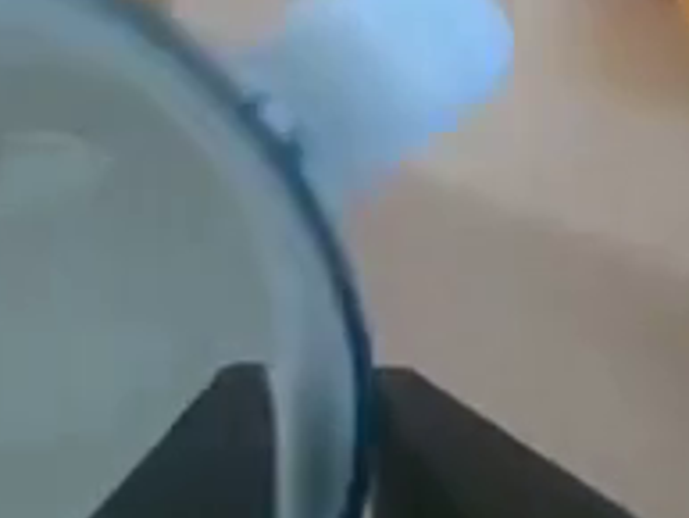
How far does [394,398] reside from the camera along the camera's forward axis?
3.84 inches

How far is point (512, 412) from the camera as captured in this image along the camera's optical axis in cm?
23.2

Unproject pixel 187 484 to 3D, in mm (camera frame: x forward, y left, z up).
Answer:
(77, 11, -15)

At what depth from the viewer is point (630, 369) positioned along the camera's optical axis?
0.236m

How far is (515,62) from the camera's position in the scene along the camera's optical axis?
0.223m

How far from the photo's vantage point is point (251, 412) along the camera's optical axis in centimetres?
9.1

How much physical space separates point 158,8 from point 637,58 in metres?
0.092

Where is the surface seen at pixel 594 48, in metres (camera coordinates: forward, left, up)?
(0.226, -0.047, 0.040)

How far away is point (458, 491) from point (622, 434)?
0.544 feet

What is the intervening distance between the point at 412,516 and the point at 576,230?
14.9cm

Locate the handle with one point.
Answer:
[380,26]

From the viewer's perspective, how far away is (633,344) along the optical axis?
23.6cm

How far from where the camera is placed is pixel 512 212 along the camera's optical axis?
227mm

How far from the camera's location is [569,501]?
7.8cm
